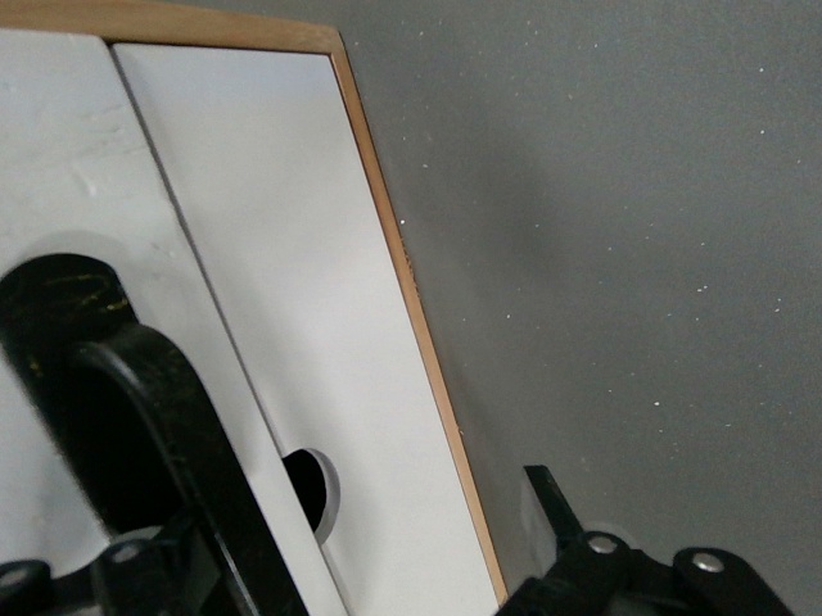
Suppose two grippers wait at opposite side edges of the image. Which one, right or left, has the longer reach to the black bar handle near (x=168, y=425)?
Right.
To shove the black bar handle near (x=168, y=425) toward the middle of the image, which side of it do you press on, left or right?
Left.
